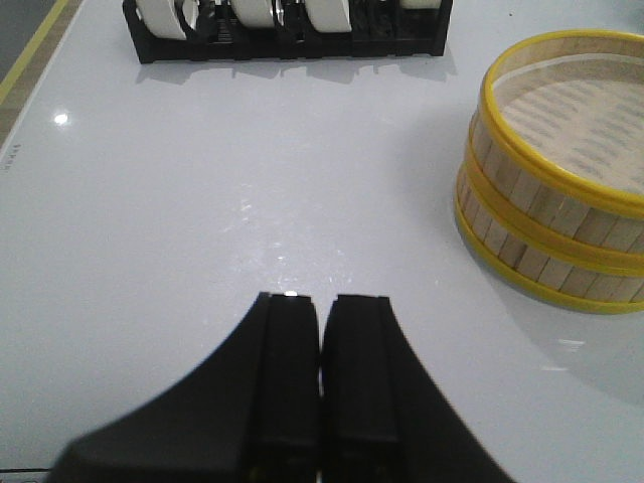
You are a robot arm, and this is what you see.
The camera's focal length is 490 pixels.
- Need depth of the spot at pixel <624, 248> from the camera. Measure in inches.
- I'd estimate 13.6 in.
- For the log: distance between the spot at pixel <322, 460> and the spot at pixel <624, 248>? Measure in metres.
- It comes to 0.339 m.
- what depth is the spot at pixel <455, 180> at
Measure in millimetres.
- 506 mm or so.
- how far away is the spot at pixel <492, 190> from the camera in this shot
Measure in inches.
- Depth: 15.6 in.
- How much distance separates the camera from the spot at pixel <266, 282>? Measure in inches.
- Depth: 16.9 in.
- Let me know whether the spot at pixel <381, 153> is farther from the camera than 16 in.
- yes
